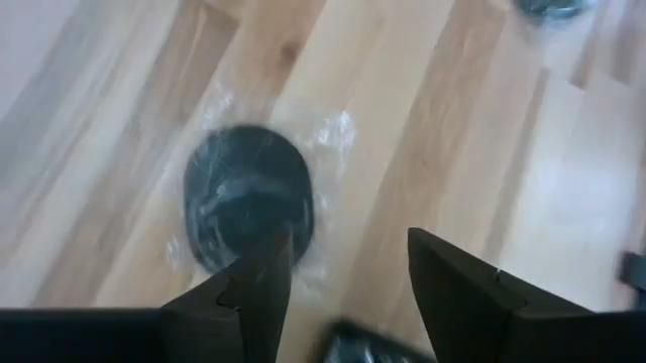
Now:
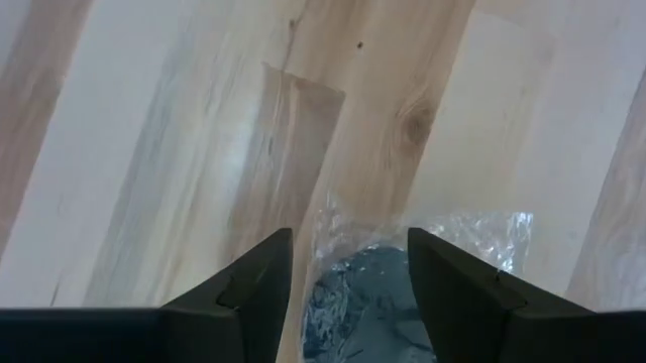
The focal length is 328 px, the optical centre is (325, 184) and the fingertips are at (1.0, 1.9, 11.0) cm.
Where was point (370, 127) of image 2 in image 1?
[256, 46]
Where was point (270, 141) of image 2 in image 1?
[179, 43]
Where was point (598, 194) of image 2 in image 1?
[404, 117]
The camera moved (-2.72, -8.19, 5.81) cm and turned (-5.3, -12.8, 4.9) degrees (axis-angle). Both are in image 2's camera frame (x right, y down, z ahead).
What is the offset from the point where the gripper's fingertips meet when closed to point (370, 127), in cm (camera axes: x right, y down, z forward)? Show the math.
Match in image 1: (256, 46)
Lens distortion: small
Without the rotation = (256, 46) rotated by (5.3, 12.8, -4.9) degrees = (316, 16)
Parallax in y = 16 - 127 = -111 px
Pixels from centre = 16 - 184 = -168 px
Depth = (focal length * move down - pixels from centre * move ahead) / parallax = (328 * (-8.19) - (-168) * 5.81) / (-111) = (-2686.32 - (-976.08)) / (-111) = -1710.24 / (-111) = 15.4 cm
Right of the camera = (x - centre x) * depth / focal length = (370 - 325) * 15.4 / 328 = 2.1 cm
Down from the camera = (y - centre y) * depth / focal length = (127 - 184) * 15.4 / 328 = -2.7 cm
Offset = (right, down, depth) - fingertips = (2.1, -2.7, 15.4) - (1.0, 1.9, 11.0) = (1.1, -4.6, 4.4) cm
Between the fingers? no
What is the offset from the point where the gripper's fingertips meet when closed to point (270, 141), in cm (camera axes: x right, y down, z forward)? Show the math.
Match in image 1: (179, 43)
Lens distortion: small
Without the rotation = (179, 43) rotated by (5.3, 12.8, -4.9) degrees = (244, 27)
Parallax in y = 27 - 141 = -114 px
Pixels from centre = 27 - 184 = -157 px
Depth = (focal length * move down - pixels from centre * move ahead) / parallax = (328 * (-8.19) - (-157) * 5.81) / (-114) = (-2686.32 - (-912.17)) / (-114) = -1774.15 / (-114) = 15.6 cm
Right of the camera = (x - centre x) * depth / focal length = (270 - 325) * 15.6 / 328 = -2.6 cm
Down from the camera = (y - centre y) * depth / focal length = (141 - 184) * 15.6 / 328 = -2.0 cm
Offset = (right, down, depth) - fingertips = (-2.6, -2.0, 15.6) - (1.0, 1.9, 11.0) = (-3.6, -3.9, 4.6) cm
Between the fingers? no
